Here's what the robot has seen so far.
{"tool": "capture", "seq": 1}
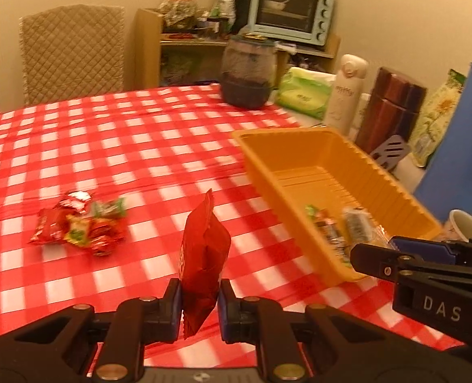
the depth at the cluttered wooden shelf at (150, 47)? 1087 mm.
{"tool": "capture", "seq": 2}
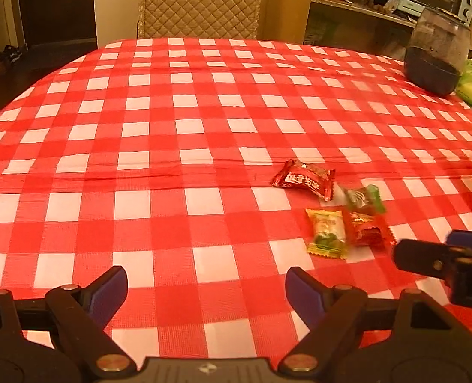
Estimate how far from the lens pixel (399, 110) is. 432 mm.
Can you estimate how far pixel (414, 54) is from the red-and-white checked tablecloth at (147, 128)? 526 mm.
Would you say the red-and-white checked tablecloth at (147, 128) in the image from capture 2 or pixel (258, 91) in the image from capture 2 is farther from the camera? Pixel (258, 91) in the image from capture 2.
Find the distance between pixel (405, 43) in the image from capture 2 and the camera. 1107 mm.
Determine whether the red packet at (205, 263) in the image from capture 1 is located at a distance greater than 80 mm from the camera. Yes.
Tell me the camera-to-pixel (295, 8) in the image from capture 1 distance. 1249 mm.
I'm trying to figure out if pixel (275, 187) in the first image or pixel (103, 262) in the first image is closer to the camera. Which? Pixel (103, 262) in the first image.
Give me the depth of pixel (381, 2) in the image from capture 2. 1065 mm.
